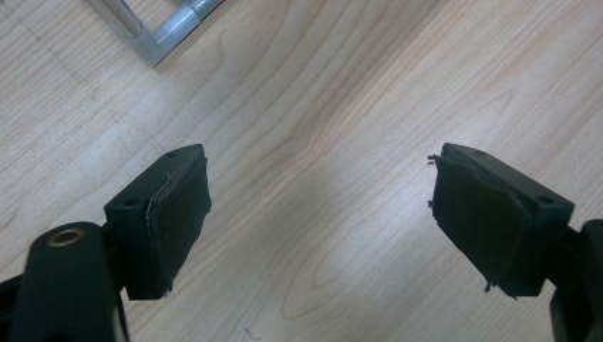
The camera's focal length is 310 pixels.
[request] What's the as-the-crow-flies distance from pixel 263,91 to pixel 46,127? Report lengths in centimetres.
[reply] My estimate is 11.1 cm.
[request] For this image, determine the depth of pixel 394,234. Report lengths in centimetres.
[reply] Roughly 16.3 cm.
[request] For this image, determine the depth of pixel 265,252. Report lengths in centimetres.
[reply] It's about 15.7 cm away.
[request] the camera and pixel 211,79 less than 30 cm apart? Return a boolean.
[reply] True
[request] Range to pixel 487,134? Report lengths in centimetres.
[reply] Roughly 17.1 cm.
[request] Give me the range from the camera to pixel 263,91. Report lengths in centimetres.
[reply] 16.4 cm, roughly.
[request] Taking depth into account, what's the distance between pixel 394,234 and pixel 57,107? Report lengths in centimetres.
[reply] About 18.5 cm apart.
